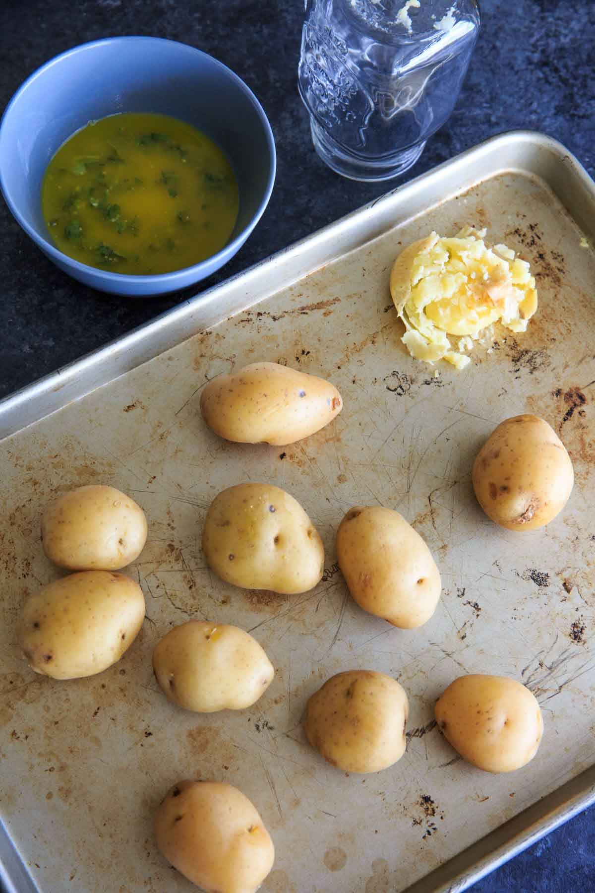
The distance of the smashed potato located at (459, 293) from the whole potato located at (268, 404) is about 11.9 centimetres.
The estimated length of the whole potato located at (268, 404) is 6.4 centimetres.
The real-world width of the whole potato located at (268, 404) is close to 3.6 centimetres.
